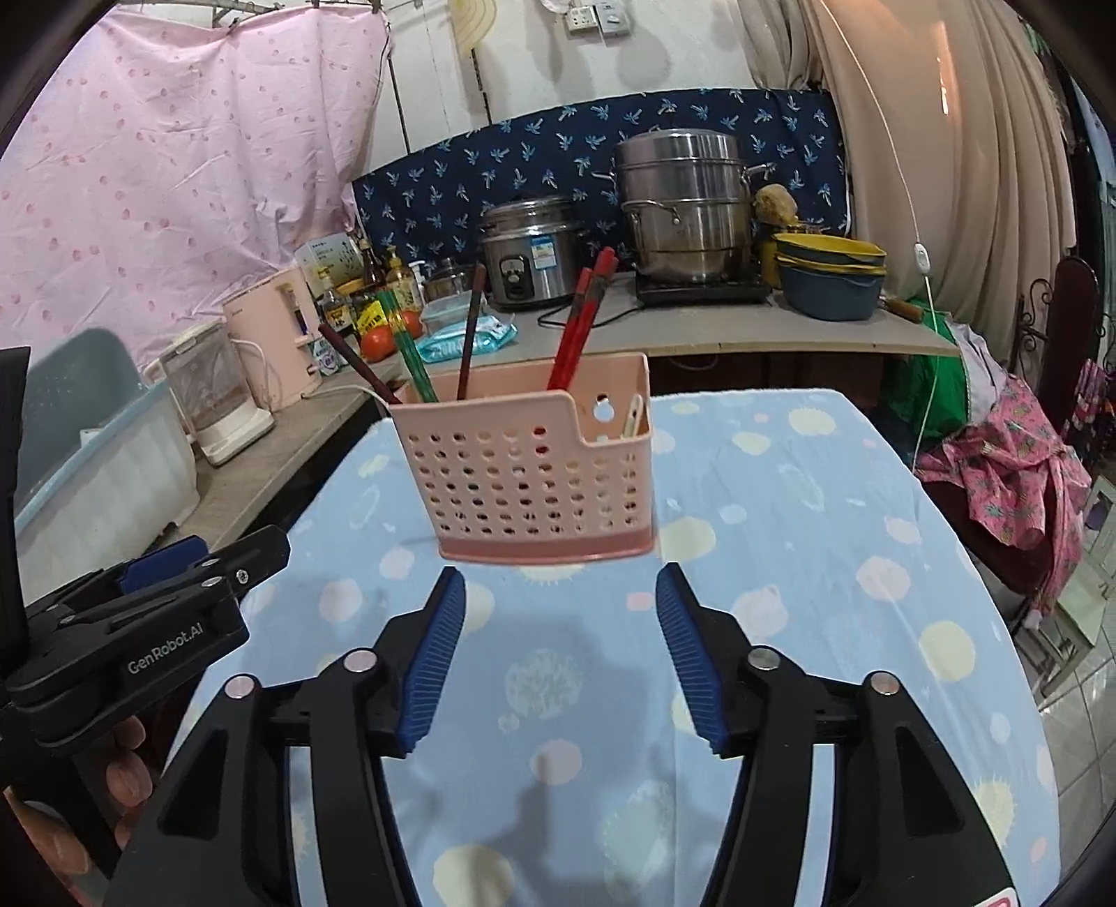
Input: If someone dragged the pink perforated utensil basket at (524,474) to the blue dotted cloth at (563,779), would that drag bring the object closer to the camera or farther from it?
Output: closer
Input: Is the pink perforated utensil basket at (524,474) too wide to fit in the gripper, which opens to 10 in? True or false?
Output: false
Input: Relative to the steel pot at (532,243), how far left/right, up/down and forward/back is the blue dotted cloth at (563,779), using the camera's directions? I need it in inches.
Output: 2.5 in to the right, then 26.3 in down, then 25.7 in back
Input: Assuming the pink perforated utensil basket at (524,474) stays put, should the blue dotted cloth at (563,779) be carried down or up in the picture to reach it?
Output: up
